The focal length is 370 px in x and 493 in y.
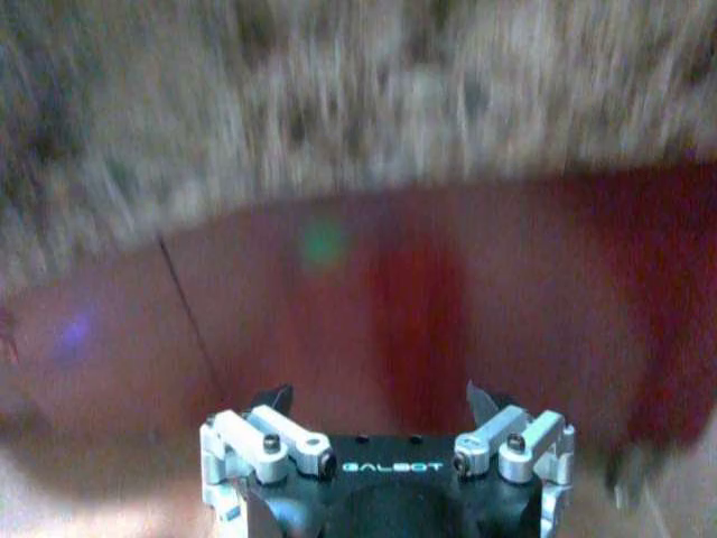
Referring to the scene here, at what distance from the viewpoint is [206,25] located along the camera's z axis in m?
0.324

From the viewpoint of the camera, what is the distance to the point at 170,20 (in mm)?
312
